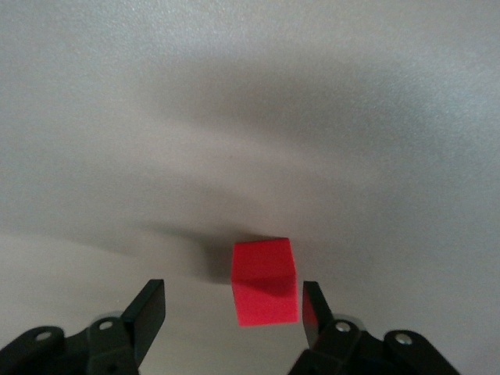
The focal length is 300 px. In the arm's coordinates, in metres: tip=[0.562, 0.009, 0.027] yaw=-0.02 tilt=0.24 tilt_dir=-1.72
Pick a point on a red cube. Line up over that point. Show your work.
Red cube: at (266, 282)
Where the gripper would land: (233, 305)
Gap right in the image ≈ 0.018 m
Gap up in the image ≈ 0.019 m
Image right, in the arm's axes = (cos(yaw), sin(yaw)) = (cos(-0.02), sin(-0.02)) = (1.000, -0.020)
Image up, in the arm's axes = (-sin(yaw), cos(yaw)) = (0.020, 1.000)
Move = gap right × image right + gap up × image up = 0.018 × (1.000, -0.020) + 0.019 × (0.020, 1.000) = (0.018, 0.019) m
Goal = tip + move = (0.562, 0.009) + (0.018, 0.019) = (0.580, 0.028) m
Distance to move = √(0.018² + 0.019²) = 0.026 m
Already lined up (within 0.02 m)? 0.026 ≥ 0.02, so no
